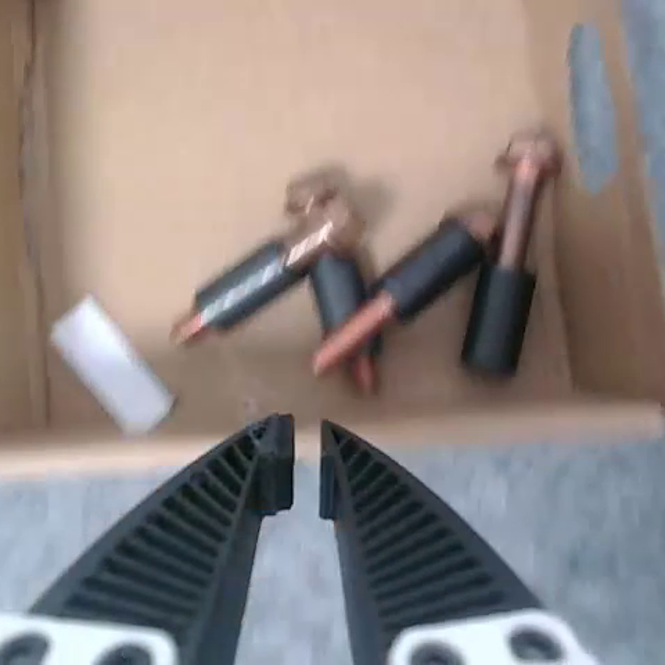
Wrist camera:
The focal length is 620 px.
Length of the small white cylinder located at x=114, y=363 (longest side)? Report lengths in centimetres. roughly 5.2 cm
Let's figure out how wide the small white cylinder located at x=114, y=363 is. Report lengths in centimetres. roughly 2.2 cm
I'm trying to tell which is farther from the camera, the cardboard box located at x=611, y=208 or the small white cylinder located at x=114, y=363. the small white cylinder
